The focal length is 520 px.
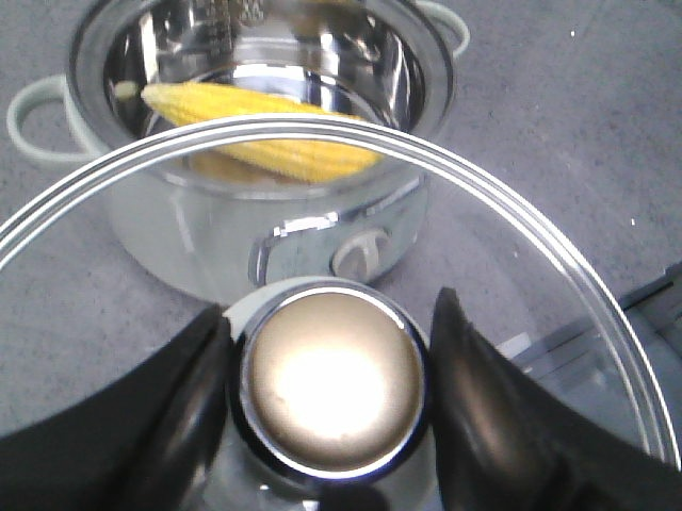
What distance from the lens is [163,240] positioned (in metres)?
0.306

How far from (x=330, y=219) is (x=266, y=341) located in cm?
17.7

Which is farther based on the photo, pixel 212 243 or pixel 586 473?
pixel 212 243

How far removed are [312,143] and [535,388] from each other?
257mm

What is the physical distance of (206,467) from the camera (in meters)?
0.100

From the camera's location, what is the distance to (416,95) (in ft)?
1.156

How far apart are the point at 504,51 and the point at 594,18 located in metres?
0.158

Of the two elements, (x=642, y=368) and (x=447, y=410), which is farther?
(x=642, y=368)

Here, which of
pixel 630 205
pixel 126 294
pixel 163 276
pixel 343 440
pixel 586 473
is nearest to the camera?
pixel 586 473

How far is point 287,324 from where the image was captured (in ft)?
0.361

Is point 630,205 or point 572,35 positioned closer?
point 630,205

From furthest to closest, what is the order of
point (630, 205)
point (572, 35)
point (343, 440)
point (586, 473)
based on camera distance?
point (572, 35) → point (630, 205) → point (343, 440) → point (586, 473)

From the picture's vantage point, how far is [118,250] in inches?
15.43

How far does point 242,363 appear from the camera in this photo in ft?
0.345

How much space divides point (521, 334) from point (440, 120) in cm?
17.5

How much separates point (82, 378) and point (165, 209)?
0.137 meters

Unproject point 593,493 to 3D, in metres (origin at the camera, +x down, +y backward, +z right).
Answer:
(0.031, -0.062, 0.030)

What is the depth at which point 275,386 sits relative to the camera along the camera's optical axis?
0.103m

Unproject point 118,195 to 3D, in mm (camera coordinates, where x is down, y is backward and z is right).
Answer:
(-21, -301, -128)

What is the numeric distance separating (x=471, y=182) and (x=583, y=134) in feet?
1.243

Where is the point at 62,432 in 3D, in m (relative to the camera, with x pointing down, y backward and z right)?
(0.026, -0.069, -0.037)

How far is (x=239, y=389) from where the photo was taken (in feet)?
0.337

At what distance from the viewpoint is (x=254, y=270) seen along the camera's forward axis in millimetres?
303
